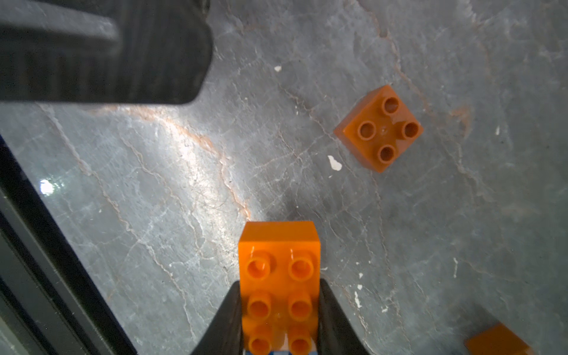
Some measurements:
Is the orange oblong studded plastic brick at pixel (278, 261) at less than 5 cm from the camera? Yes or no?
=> No
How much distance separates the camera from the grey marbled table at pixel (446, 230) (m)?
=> 0.139 m.
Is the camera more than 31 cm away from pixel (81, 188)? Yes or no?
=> No
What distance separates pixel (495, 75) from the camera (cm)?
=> I'd say 12.0 cm.
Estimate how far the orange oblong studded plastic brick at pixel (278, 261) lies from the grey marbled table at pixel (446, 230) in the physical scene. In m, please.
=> About 0.132 m apart.
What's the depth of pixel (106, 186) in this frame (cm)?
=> Estimated at 13.0 cm.
